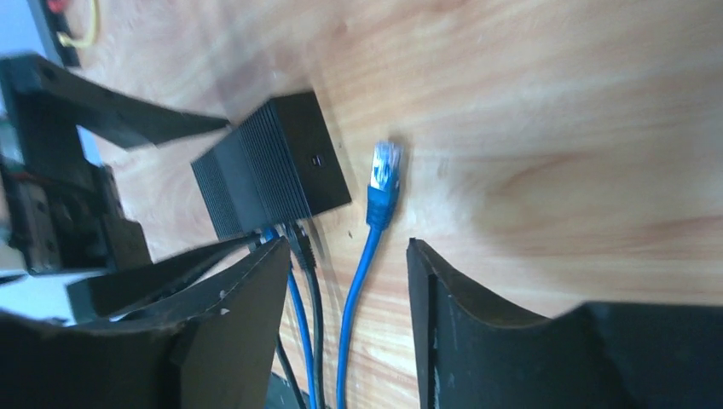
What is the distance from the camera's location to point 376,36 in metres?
0.160

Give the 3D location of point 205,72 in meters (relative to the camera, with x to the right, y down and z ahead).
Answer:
(-0.119, -0.101, 0.282)

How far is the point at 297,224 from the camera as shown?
234mm

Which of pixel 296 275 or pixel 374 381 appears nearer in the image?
pixel 374 381

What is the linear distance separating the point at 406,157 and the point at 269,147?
0.077m

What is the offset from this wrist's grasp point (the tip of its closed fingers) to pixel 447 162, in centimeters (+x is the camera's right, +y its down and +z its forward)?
(4.3, -3.5, 0.4)

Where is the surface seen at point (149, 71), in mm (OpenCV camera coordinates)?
(-210, -133, 366)

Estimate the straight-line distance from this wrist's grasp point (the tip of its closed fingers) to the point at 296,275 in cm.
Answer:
13.5

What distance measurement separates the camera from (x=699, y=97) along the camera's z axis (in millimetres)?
94

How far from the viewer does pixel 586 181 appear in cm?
11.8

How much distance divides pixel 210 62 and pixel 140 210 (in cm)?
39.6

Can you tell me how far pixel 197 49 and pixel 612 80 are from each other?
10.88 inches

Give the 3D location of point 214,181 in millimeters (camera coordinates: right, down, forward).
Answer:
(-104, -16, 265)

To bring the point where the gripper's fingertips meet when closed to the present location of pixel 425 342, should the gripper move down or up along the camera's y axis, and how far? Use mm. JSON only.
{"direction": "down", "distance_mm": 22}

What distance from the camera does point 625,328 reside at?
0.032 metres

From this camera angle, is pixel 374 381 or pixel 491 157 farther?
pixel 374 381

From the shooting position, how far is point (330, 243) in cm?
23.0

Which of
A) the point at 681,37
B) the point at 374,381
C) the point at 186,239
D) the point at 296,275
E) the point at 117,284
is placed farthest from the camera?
the point at 186,239

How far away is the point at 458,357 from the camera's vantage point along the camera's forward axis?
0.069 m

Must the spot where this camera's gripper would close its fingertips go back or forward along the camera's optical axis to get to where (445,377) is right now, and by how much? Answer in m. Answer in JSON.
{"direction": "back", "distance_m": 0.070}

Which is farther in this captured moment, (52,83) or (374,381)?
(374,381)

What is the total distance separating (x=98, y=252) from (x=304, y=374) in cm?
19.2

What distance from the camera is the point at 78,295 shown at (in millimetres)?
166

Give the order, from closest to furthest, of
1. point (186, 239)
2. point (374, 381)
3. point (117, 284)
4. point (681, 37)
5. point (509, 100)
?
point (681, 37), point (509, 100), point (117, 284), point (374, 381), point (186, 239)

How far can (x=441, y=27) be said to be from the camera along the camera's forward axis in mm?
138

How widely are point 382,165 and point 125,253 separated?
0.561 ft

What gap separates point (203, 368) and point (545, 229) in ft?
0.387
